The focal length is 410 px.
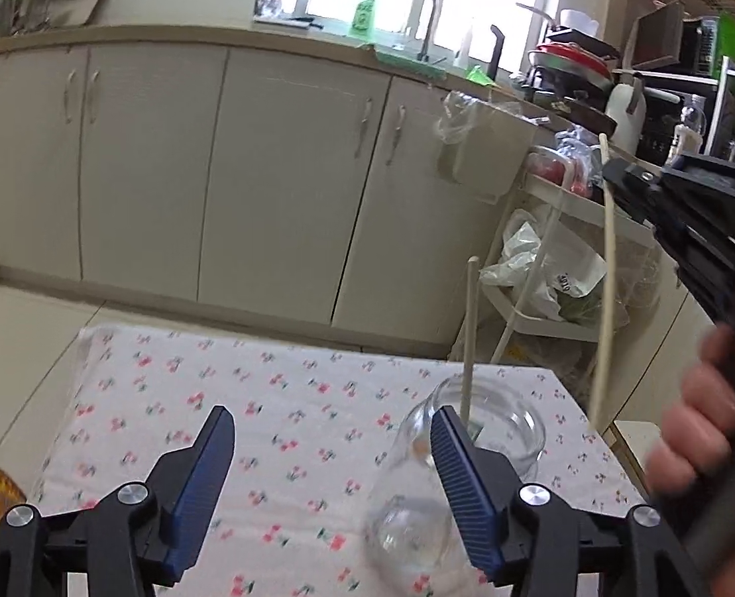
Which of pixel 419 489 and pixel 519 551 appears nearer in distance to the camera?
pixel 519 551

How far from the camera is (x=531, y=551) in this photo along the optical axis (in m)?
0.062

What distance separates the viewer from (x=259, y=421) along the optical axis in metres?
0.302

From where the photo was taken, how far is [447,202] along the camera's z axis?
96.1 centimetres

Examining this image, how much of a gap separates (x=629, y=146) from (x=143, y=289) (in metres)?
1.530

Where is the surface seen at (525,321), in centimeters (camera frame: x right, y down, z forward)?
(34.8, 4.8, 84.8)

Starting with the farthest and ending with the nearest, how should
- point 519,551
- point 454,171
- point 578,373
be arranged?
point 578,373
point 454,171
point 519,551

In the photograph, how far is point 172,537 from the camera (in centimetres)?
6.2

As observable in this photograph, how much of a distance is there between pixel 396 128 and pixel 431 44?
761 millimetres

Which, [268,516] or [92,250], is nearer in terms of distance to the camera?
[268,516]

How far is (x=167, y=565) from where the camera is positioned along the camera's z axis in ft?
0.182

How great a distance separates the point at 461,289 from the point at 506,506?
1024 mm

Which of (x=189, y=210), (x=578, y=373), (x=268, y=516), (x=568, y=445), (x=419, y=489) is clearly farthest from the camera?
(x=578, y=373)

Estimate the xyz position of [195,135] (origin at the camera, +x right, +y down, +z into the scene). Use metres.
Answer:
(-0.392, -0.385, 0.841)

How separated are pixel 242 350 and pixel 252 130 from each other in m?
0.667

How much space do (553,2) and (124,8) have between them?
165.8 cm

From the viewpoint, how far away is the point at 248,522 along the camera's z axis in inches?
8.74

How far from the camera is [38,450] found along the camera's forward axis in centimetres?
56.8

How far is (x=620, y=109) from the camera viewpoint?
1006 mm

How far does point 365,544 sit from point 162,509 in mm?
207

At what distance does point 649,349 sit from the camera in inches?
34.07

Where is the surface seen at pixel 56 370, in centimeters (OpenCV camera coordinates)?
(-73.7, 16.8, 75.8)
